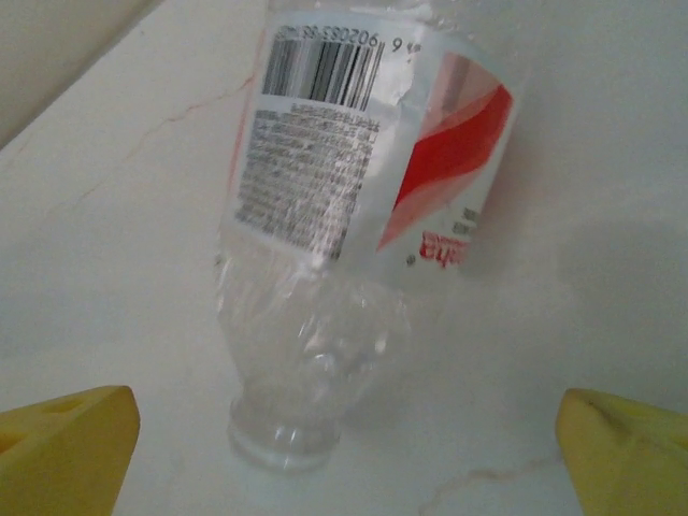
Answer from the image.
The z-distance from the camera to the spot at pixel x=364, y=474 is 148 mm.
The camera's distance to the spot at pixel x=554, y=381 comes out to 117 mm.
Comparing the spot at pixel x=273, y=119 and the spot at pixel x=156, y=288, the more distant object is the spot at pixel x=156, y=288.
Between the spot at pixel x=30, y=489 and the spot at pixel x=628, y=91, the one lying at greater depth is the spot at pixel x=628, y=91.
The range from the camera to the spot at pixel x=646, y=329 is 106 mm.
The segment joining the spot at pixel x=646, y=329 and the spot at pixel x=156, y=288 has a length of 199 mm.
